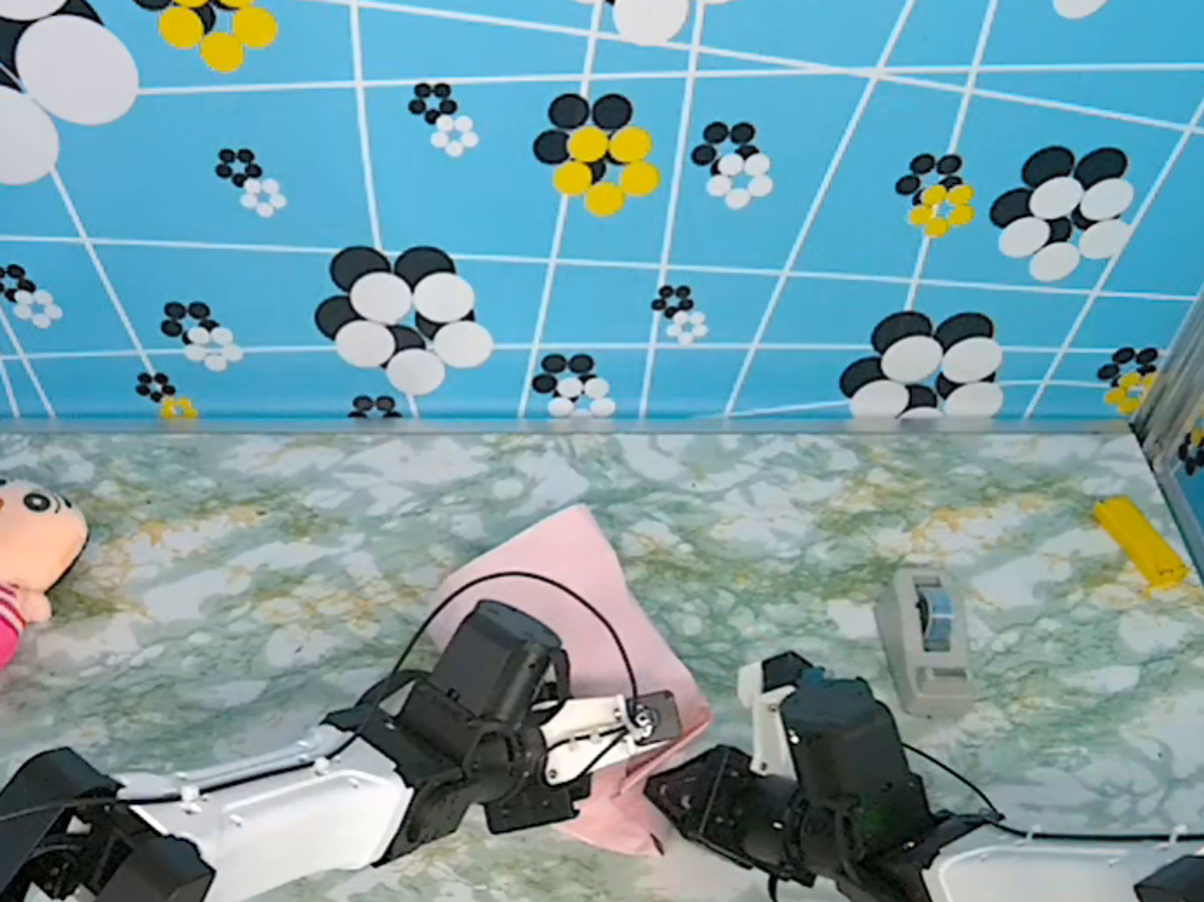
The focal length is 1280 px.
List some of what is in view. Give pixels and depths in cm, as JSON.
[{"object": "pink plush doll toy", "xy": [11, 543], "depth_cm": 105.2}, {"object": "yellow tape piece", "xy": [1121, 518], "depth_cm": 114.9}]
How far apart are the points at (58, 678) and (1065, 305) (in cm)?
94.3
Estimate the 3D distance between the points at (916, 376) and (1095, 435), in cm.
19.1
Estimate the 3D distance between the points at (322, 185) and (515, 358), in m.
0.256
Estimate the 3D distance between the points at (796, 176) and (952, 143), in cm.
12.6
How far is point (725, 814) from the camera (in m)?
0.846
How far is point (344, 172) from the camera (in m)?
1.062
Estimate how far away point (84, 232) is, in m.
1.107
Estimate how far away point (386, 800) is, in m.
0.649
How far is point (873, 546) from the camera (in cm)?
113.8
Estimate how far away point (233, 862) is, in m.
0.543
